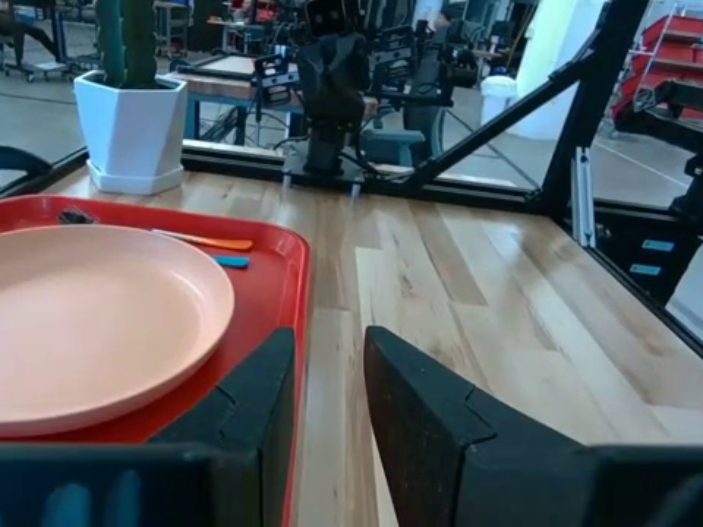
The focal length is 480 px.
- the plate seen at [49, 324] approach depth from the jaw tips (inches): 9.1
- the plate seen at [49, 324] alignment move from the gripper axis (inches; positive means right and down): (-7.8, 4.4)
